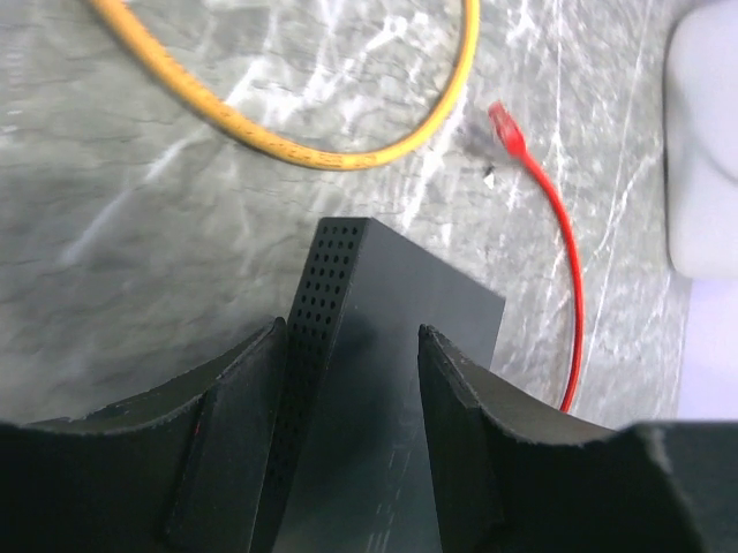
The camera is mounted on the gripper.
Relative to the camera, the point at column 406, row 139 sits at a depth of 19 centimeters.
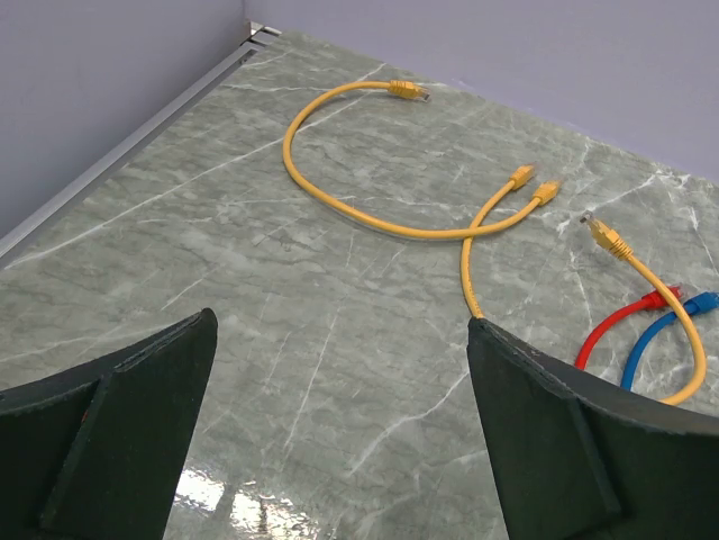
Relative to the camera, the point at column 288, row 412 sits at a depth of 23 centimeters.
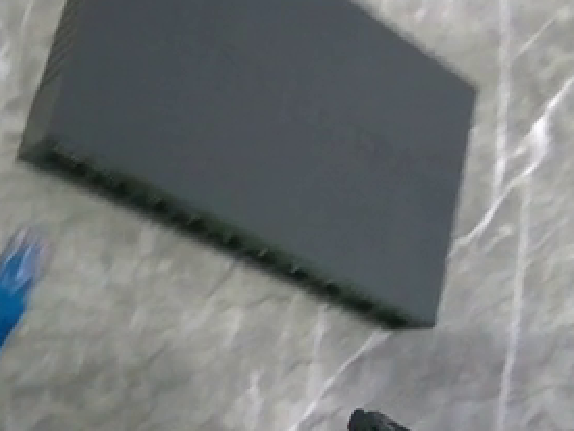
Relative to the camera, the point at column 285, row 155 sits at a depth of 27 centimeters.
